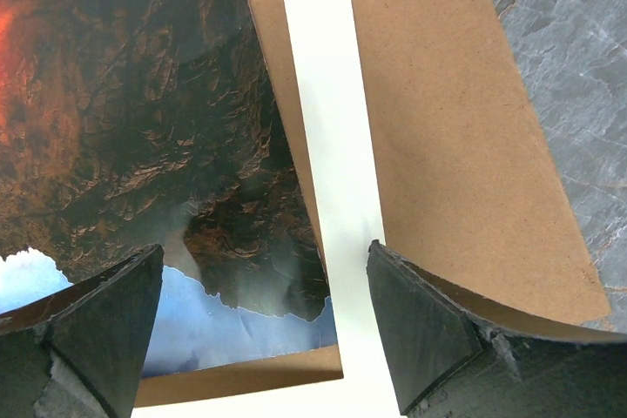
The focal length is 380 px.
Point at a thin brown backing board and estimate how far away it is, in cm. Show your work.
Location: (478, 219)
Endpoints: (381, 196), (542, 134)
Apparent size = sqrt((542 - 381)^2 + (196 - 134)^2) = 173 px
Actual size: about 6.3 cm
Depth = focal length * actual size / apparent size = 380 * 6.3 / 173 = 13.8 cm
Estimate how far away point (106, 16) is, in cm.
16.7
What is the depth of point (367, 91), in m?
0.149
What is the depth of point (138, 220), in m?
0.176
